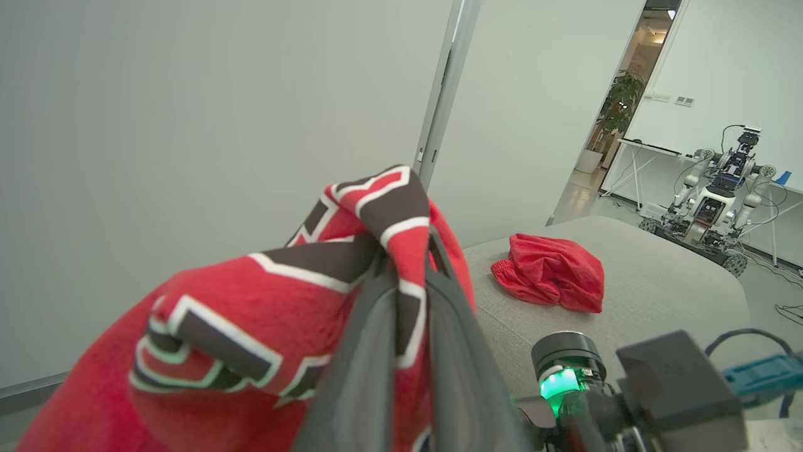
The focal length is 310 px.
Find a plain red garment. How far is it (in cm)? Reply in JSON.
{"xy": [550, 274], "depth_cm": 49.6}
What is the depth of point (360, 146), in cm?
65.1
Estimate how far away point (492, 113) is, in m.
0.880
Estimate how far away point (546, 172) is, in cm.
123.3
